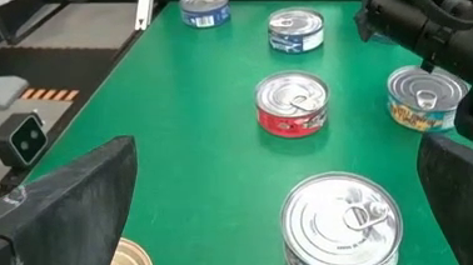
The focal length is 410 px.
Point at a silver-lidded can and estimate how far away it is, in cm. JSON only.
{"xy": [295, 23], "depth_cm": 61.8}
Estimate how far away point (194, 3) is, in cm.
72.5
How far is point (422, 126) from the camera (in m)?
0.438
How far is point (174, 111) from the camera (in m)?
0.522
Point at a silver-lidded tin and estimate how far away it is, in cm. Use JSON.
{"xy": [340, 214], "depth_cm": 29.8}
